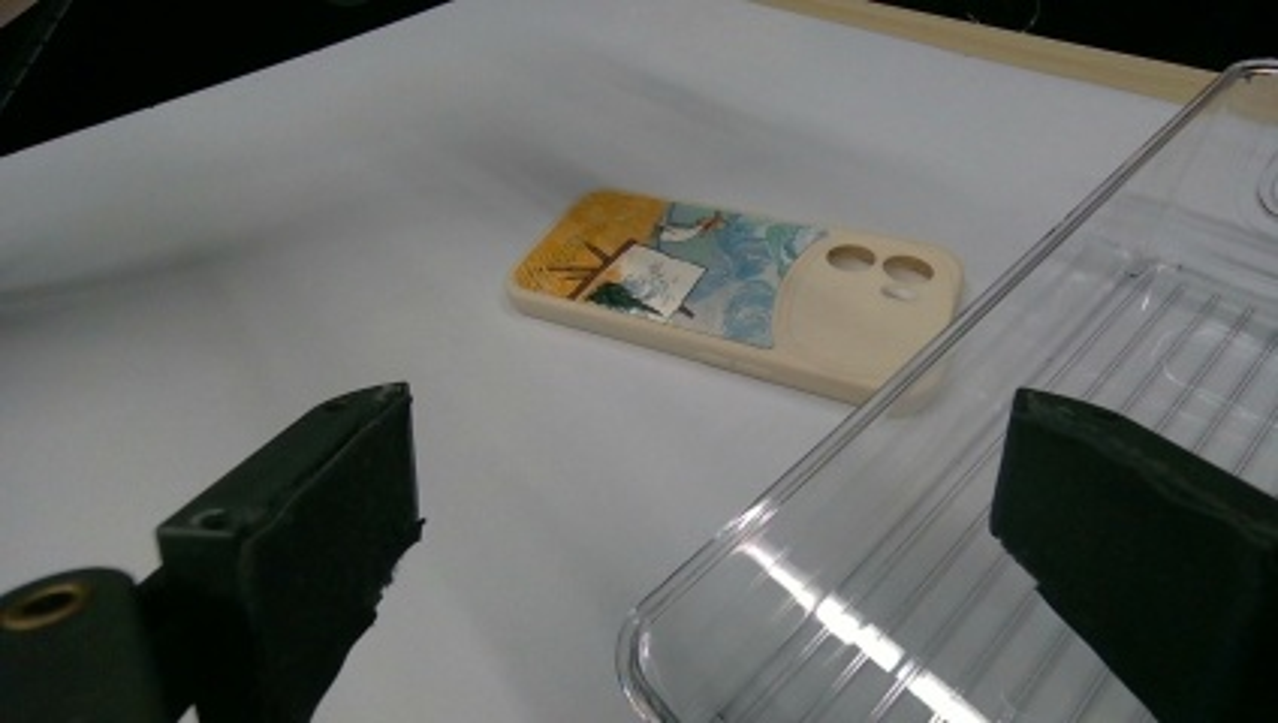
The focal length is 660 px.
Which way, up or down in the image, would the tray located at x=854, y=610 have to slide to end up at the phone case located at x=806, y=305?
Answer: up
The camera is staying still. Which way should the tray located at x=854, y=610 move so it's centred from side to side in the photo?
Answer: left
